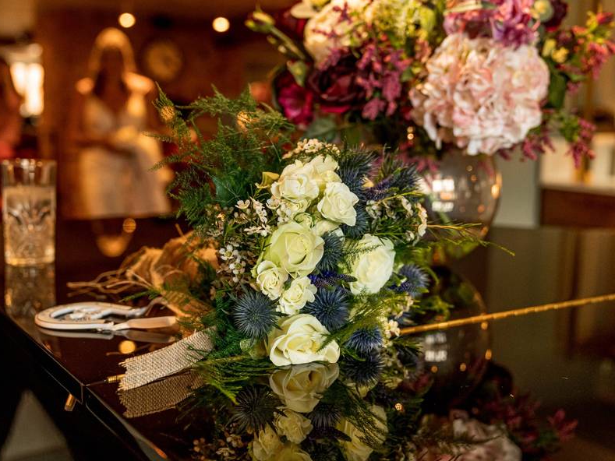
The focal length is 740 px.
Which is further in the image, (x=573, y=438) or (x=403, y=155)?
(x=403, y=155)

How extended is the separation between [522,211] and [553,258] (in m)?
1.80

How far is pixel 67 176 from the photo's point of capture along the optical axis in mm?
6979

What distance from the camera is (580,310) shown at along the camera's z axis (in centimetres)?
105

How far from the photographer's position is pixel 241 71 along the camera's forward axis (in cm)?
807

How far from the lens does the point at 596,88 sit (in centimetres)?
417

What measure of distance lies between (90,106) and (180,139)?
5.32 m

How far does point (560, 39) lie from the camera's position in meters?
1.16

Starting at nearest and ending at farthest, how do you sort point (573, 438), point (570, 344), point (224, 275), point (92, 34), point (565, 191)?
point (573, 438)
point (224, 275)
point (570, 344)
point (565, 191)
point (92, 34)

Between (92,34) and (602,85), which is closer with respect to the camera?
(602,85)

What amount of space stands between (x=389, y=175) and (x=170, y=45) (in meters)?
7.24

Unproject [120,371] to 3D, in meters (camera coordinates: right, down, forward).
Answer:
(-0.18, 0.13, 0.70)

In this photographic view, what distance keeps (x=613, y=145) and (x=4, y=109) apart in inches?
196

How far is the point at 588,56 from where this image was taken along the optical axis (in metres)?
1.18

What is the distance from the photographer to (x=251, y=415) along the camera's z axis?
0.59m

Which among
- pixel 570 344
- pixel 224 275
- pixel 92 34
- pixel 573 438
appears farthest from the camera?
pixel 92 34

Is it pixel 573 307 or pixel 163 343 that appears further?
pixel 573 307

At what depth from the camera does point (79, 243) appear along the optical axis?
1.45m

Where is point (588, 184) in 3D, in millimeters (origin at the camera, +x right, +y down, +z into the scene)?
(1384, -224, 3631)

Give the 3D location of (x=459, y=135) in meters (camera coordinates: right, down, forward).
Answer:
(0.22, -0.14, 1.07)

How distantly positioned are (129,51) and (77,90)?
650 millimetres

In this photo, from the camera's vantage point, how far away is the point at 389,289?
30.4 inches

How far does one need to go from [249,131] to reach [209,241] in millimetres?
120
